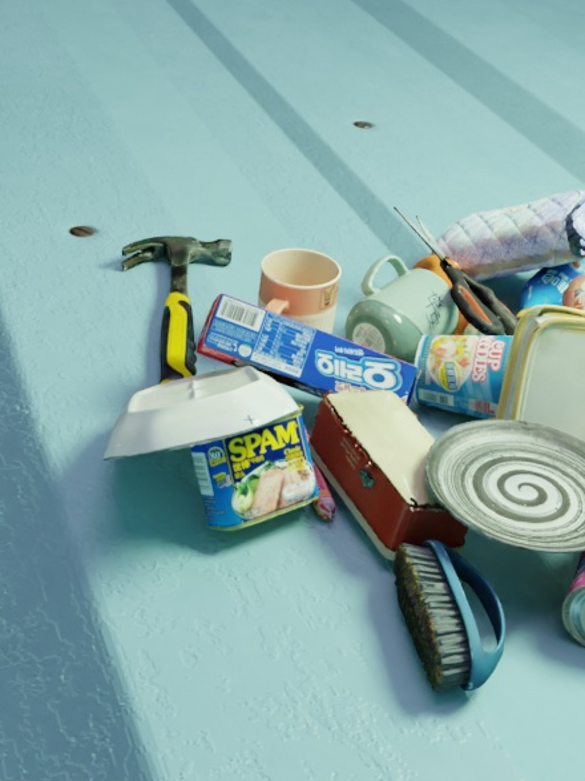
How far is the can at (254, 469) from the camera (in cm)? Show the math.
Edge pixels: (200, 495), (310, 454)
True size ≈ 10.0 cm
Apparent size = √((310 - 200)² + (495 - 454)²) = 117 px
Focal length ≈ 1220 px
Depth = focal length × true size / apparent size = 1220 × 10.0 / 117 = 104.3 cm
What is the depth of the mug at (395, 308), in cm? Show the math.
Edge pixels: (345, 318), (460, 317)
True size ≈ 12.2 cm
Apparent size = √((460 - 345)² + (318 - 317)²) = 115 px
Depth = focal length × true size / apparent size = 1220 × 12.2 / 115 = 129.4 cm
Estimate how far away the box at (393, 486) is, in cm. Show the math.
Edge pixels: (330, 393), (391, 560)
True size ≈ 15.6 cm
Apparent size = √((391 - 330)² + (560 - 393)²) = 178 px
Depth = focal length × true size / apparent size = 1220 × 15.6 / 178 = 106.9 cm
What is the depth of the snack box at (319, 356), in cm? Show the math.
Edge pixels: (203, 322), (412, 397)
True size ≈ 21.3 cm
Apparent size = √((412 - 203)² + (397 - 322)²) = 222 px
Depth = focal length × true size / apparent size = 1220 × 21.3 / 222 = 117.1 cm
